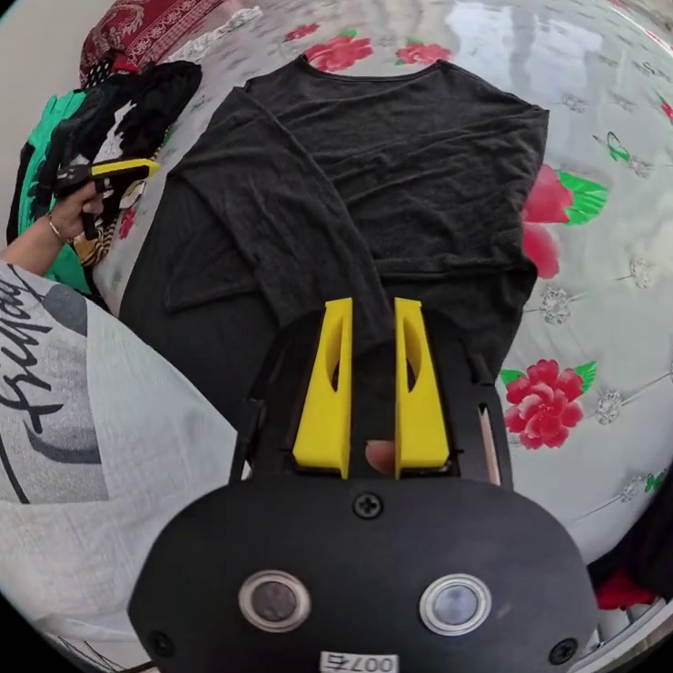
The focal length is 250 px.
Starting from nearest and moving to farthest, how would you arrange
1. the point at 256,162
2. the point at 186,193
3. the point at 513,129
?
1. the point at 513,129
2. the point at 256,162
3. the point at 186,193

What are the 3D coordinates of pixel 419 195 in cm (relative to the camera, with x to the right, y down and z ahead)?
(7.8, -13.3, 20.9)

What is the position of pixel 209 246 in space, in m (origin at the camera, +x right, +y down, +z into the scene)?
(-0.169, -0.114, 0.299)

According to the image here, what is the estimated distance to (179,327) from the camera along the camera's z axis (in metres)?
0.32

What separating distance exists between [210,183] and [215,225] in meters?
0.08

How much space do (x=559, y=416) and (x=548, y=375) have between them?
4.2 centimetres

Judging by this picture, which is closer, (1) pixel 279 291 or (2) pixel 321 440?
(2) pixel 321 440

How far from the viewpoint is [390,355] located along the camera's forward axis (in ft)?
0.72

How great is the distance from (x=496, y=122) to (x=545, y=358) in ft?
0.83

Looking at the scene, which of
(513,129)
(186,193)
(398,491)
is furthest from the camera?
(186,193)

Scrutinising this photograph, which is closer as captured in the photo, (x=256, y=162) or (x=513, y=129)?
(x=513, y=129)

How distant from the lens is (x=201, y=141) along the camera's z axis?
32.0cm

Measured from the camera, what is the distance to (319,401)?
7.6cm

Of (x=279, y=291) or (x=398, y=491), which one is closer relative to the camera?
(x=398, y=491)

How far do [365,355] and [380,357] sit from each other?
13 mm

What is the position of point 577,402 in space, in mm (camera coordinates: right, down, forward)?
(214, 67, 161)

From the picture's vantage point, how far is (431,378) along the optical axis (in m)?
0.08

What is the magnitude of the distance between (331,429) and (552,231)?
0.843ft

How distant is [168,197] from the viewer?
349 mm

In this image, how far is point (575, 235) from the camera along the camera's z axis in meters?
0.16

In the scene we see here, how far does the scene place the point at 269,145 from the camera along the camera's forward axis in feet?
0.90

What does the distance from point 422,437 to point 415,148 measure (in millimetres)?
273

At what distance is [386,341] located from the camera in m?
0.22
